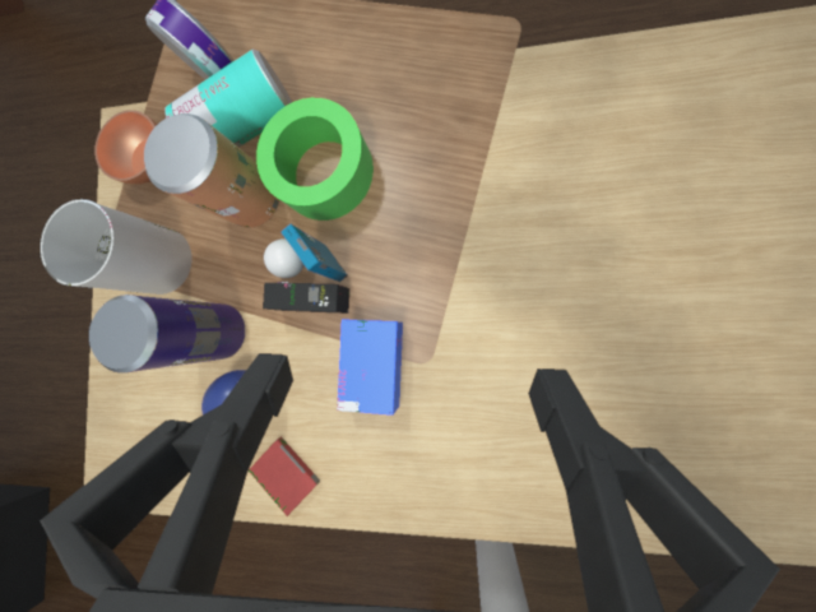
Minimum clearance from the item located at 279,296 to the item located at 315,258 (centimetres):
0.7
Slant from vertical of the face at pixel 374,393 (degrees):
90
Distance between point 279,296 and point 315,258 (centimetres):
7.7
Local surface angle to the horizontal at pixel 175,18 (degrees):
20
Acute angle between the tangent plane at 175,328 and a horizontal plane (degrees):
90
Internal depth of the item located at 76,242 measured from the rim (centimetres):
8.9
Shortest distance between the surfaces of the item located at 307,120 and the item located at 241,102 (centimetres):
1.3
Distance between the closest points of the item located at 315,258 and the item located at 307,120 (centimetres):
2.9
